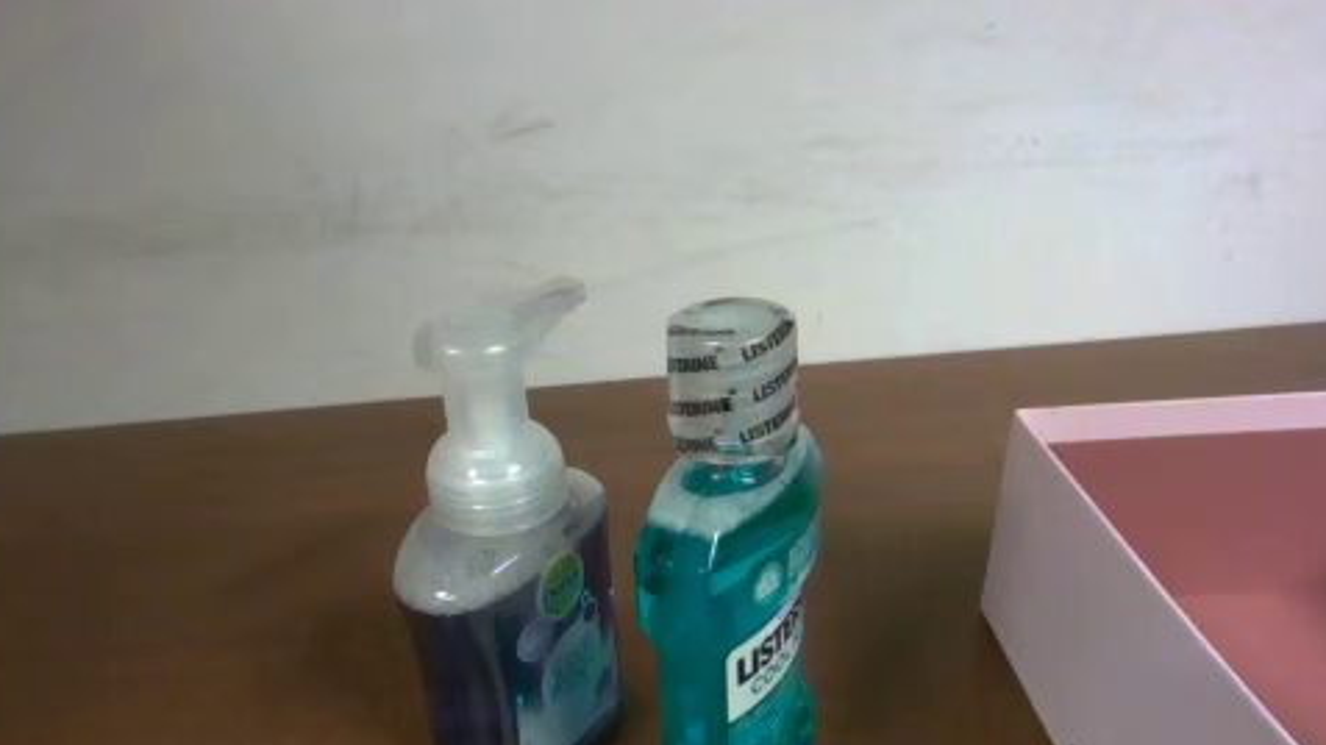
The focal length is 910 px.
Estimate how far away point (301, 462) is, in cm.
56.0
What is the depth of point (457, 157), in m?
0.56
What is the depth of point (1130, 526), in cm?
35.4
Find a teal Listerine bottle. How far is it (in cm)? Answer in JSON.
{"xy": [729, 540], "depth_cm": 21.2}
